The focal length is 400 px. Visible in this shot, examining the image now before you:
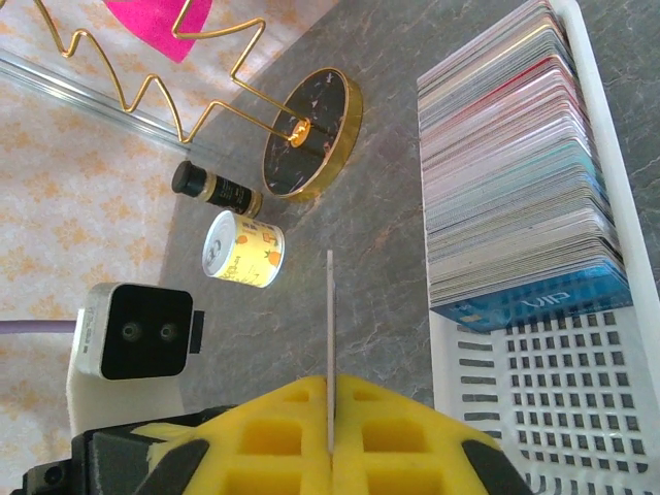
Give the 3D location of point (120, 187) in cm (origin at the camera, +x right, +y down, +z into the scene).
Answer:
(-42.8, -11.4, 80.0)

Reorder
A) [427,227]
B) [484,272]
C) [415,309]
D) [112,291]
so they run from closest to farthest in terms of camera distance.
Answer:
[112,291] → [484,272] → [427,227] → [415,309]

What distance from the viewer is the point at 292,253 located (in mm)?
437

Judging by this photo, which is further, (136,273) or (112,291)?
(136,273)

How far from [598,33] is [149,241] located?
79.8 centimetres

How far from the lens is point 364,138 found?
393 mm

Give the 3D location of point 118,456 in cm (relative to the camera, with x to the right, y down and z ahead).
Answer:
(-6.9, 6.8, 12.8)

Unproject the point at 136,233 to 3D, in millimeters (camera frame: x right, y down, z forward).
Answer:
(-397, -21, 807)

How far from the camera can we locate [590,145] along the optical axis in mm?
186

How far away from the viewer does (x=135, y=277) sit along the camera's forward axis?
2.596 feet

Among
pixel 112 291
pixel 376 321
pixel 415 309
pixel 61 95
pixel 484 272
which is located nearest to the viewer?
pixel 112 291

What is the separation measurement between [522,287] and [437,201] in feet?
0.231

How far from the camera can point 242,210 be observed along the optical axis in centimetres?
51.4

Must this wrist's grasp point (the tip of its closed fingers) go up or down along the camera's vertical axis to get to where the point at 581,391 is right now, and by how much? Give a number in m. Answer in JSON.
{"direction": "down", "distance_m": 0.038}

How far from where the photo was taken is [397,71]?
38.3 centimetres

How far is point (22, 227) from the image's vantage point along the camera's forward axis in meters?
0.683

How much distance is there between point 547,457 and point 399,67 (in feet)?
1.092

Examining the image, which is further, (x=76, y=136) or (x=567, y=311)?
(x=76, y=136)

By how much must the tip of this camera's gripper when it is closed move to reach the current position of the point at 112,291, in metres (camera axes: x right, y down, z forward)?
(-0.096, -0.015, 0.080)

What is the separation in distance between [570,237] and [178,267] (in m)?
0.647

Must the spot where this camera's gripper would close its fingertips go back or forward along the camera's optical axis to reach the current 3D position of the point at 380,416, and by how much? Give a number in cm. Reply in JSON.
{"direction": "back", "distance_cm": 2.2}

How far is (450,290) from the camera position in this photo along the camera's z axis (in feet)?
0.688

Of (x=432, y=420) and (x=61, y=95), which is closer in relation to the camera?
(x=432, y=420)

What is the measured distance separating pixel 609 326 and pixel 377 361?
15.8 cm

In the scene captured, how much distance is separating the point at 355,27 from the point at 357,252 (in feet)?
0.916

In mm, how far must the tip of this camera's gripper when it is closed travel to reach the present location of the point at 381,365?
222

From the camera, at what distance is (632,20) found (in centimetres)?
23.2
